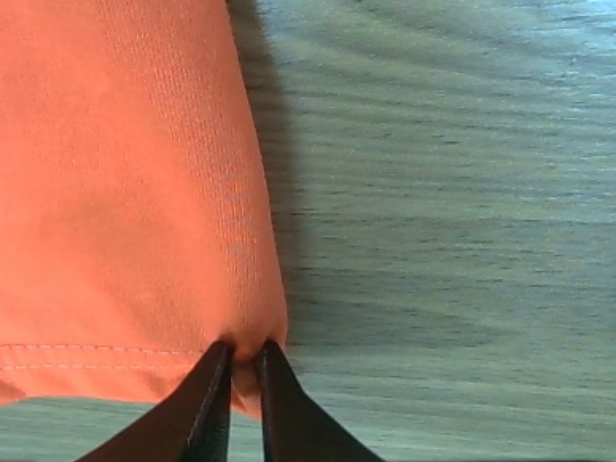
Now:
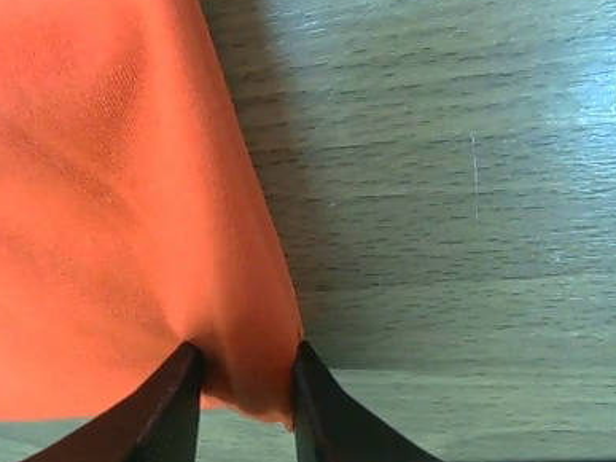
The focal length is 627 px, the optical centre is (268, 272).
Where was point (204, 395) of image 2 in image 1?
on the gripper
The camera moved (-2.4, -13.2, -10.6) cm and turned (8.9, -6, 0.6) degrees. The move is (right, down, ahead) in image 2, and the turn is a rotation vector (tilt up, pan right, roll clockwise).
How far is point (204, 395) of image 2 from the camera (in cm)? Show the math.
Same point in image 1: it moves with the camera, so can't triangulate
Depth ≈ 15.2 cm
